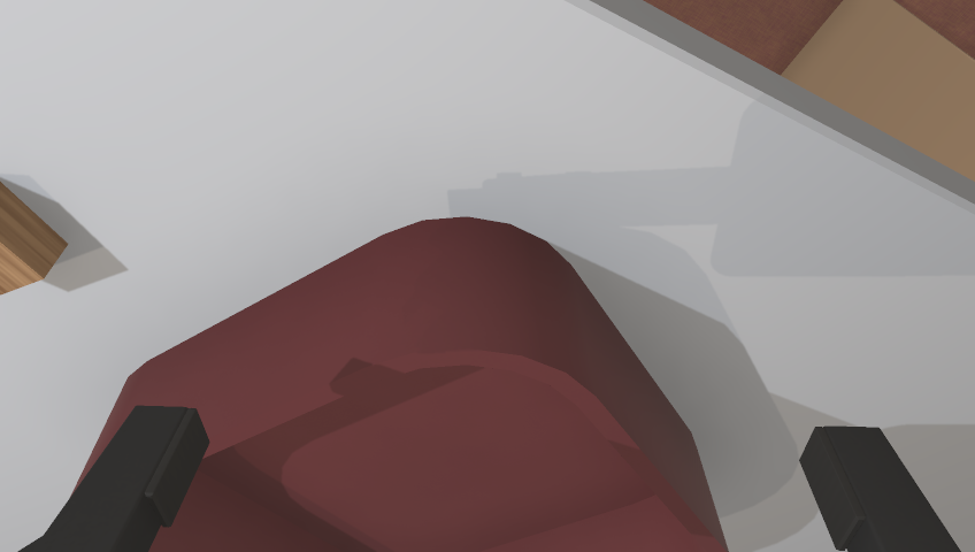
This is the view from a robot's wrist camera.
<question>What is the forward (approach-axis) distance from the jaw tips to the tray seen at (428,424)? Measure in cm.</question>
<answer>Around 8.1 centimetres</answer>
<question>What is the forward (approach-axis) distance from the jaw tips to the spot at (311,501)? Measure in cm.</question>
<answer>Around 8.2 centimetres</answer>
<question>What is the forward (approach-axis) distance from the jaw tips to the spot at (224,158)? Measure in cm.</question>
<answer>Around 7.1 centimetres</answer>
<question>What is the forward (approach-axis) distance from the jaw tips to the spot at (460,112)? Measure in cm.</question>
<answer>Around 7.4 centimetres</answer>
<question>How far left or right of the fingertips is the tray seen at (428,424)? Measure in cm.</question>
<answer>Left 2.7 centimetres</answer>
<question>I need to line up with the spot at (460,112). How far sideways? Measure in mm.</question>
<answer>Left 12 millimetres</answer>
